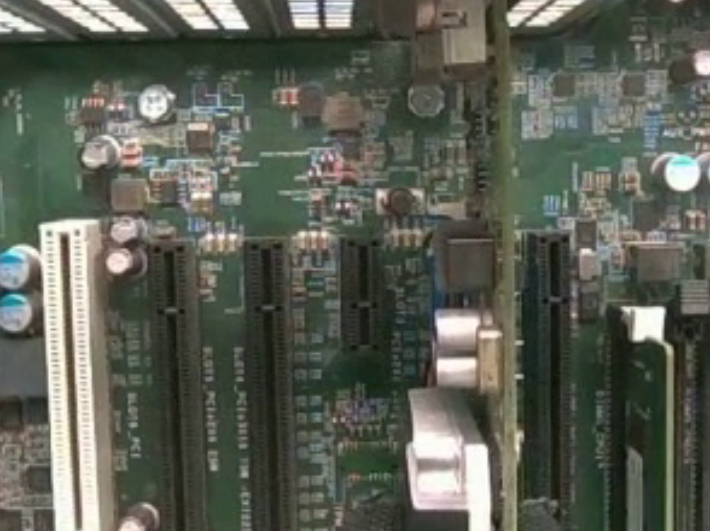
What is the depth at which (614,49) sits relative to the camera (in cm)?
20.9

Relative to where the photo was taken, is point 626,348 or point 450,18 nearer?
point 450,18

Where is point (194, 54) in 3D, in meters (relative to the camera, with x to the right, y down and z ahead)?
(-0.035, -0.046, 0.207)

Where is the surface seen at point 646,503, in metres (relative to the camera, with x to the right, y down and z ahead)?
(0.060, 0.049, 0.195)

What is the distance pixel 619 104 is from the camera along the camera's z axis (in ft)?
0.688

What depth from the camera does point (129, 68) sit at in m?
0.207

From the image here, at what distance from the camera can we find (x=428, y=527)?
11.9cm

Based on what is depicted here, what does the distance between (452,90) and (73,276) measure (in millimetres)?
90

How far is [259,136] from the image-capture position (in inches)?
8.24

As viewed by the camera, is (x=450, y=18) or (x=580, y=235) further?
(x=580, y=235)

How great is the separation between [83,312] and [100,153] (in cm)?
3.4

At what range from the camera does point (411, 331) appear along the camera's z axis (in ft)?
0.701

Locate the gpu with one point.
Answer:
(460, 450)

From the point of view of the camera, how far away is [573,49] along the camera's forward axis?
0.208 metres

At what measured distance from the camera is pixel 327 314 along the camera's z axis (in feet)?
0.702

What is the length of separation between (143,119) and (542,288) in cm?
9.5

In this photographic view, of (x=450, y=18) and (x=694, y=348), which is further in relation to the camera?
(x=694, y=348)

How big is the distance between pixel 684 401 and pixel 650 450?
2.9cm

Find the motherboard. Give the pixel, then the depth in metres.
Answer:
[276,158], 0.210 metres
